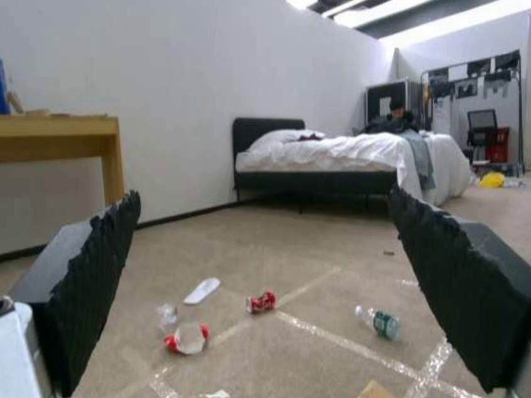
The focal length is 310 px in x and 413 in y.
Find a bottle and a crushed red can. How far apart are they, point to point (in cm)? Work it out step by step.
Bottle: at (387, 326), depth ≈ 102.2 cm
Crushed red can: at (265, 302), depth ≈ 129.2 cm
Offset in the image plane ≈ 38.8 cm
Depth offset = 129.2 - 102.2 = 27.0 cm
Distance = √(offset in the image plane² + depth offset²) = √(38.8² + 27.0²) = 47.3 cm
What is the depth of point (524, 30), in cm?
506.8
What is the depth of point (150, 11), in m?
2.978
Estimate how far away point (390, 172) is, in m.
2.420
